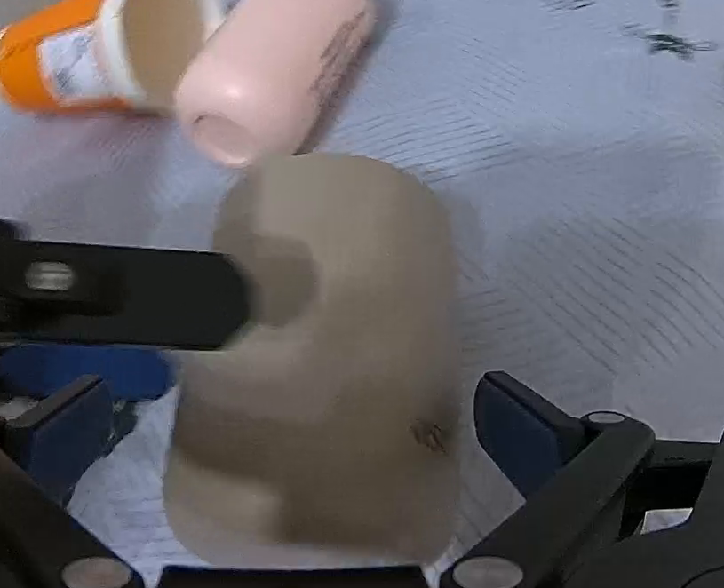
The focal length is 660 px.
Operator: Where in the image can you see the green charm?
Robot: not in view
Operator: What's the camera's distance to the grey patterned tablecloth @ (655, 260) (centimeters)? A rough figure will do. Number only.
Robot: 22
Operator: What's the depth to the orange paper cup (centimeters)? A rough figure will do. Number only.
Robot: 29
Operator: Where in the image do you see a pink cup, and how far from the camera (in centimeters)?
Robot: (282, 65), 26 centimeters
